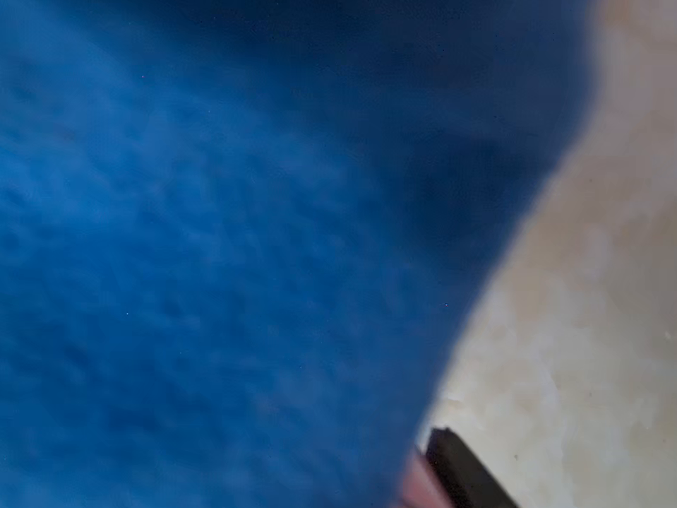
Q: How far into the scene is point (524, 306), counting from the camera? In inches, please. Just the number.
A: 11.1
Q: does the camera sit more than 8 inches from point (619, 463)
A: Yes.
Q: Estimate the distance between the camera and point (586, 490). In inches, please. Just the number.
A: 11.4
Q: Please report the distance between the lens and point (593, 469). In inches, please. Just the number.
A: 11.4
Q: If I'm looking through this camera, how far away is point (558, 418)? In inches, please. Just the number.
A: 11.3
Q: Find the distance between point (586, 490) and point (593, 469). In inches, please. Just the number.
A: 0.4
